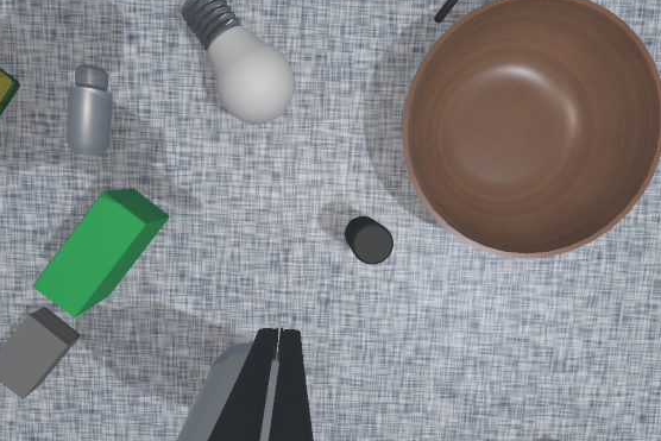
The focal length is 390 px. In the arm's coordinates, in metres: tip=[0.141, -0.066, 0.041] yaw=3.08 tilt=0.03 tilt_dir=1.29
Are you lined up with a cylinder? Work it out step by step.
Cylinder: pixel (369, 240)
Where the gripper would land: (291, 256)
Error right in the image ≈ 0.043 m
Error up in the image ≈ 0.020 m
Image right, in the arm's axes = (cos(yaw), sin(yaw)) = (cos(3.08), sin(3.08)) = (-0.998, 0.062)
Image up, in the arm's axes = (-sin(yaw), cos(yaw)) = (-0.062, -0.998)
Move = error right * image right + error up * image up = 0.043 * (-0.998, 0.062) + 0.020 * (-0.062, -0.998) = (-0.044, -0.017) m
Goal = tip + move = (0.141, -0.066) + (-0.044, -0.017) = (0.097, -0.083) m
Distance to move = sqrt((-0.044)^2 + (-0.017)^2) = 0.047 m
Lined up (within 0.02 m)? 0.047 >= 0.02, so no
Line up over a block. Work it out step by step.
Block: pixel (100, 250)
Where the gripper would land: (291, 256)
Error right in the image ≈ -0.106 m
Error up in the image ≈ 0.007 m
Image right, in the arm's axes = (cos(yaw), sin(yaw)) = (cos(3.08), sin(3.08)) = (-0.998, 0.062)
Image up, in the arm's axes = (-sin(yaw), cos(yaw)) = (-0.062, -0.998)
Move = error right * image right + error up * image up = -0.106 * (-0.998, 0.062) + 0.007 * (-0.062, -0.998) = (0.105, -0.014) m
Goal = tip + move = (0.141, -0.066) + (0.105, -0.014) = (0.246, -0.080) m
Distance to move = sqrt(0.105^2 + (-0.014)^2) = 0.106 m
Already lined up (within 0.02 m)? 0.106 >= 0.02, so no
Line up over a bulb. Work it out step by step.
Bulb: pixel (239, 60)
Where the gripper would land: (291, 256)
Error right in the image ≈ -0.031 m
Error up in the image ≈ 0.112 m
Image right, in the arm's axes = (cos(yaw), sin(yaw)) = (cos(3.08), sin(3.08)) = (-0.998, 0.062)
Image up, in the arm's axes = (-sin(yaw), cos(yaw)) = (-0.062, -0.998)
Move = error right * image right + error up * image up = -0.031 * (-0.998, 0.062) + 0.112 * (-0.062, -0.998) = (0.024, -0.114) m
Goal = tip + move = (0.141, -0.066) + (0.024, -0.114) = (0.165, -0.180) m
Distance to move = sqrt(0.024^2 + (-0.114)^2) = 0.116 m
Already lined up (within 0.02 m)? 0.116 >= 0.02, so no
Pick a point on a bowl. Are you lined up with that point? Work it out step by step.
Bowl: pixel (534, 125)
Where the gripper would land: (291, 256)
Error right in the image ≈ 0.149 m
Error up in the image ≈ 0.091 m
Image right, in the arm's axes = (cos(yaw), sin(yaw)) = (cos(3.08), sin(3.08)) = (-0.998, 0.062)
Image up, in the arm's axes = (-sin(yaw), cos(yaw)) = (-0.062, -0.998)
Move = error right * image right + error up * image up = 0.149 * (-0.998, 0.062) + 0.091 * (-0.062, -0.998) = (-0.154, -0.082) m
Goal = tip + move = (0.141, -0.066) + (-0.154, -0.082) = (-0.013, -0.148) m
Distance to move = sqrt((-0.154)^2 + (-0.082)^2) = 0.174 m
Lined up (within 0.02 m)? 0.174 >= 0.02, so no
